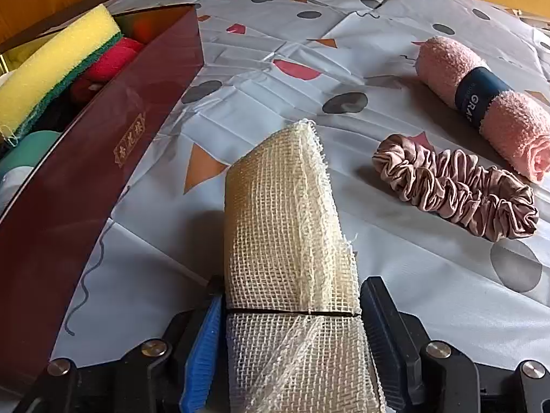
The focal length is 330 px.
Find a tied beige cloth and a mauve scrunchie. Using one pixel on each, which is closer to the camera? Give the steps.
Tied beige cloth: pixel (302, 374), depth ≈ 8.0 cm
Mauve scrunchie: pixel (489, 202), depth ≈ 13.8 cm
Depths: 8.0 < 13.8
Answer: tied beige cloth
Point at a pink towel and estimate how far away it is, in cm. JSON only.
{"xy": [516, 124], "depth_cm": 15.5}
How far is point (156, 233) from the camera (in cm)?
14.0
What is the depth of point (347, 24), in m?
0.309
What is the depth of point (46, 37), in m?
0.243
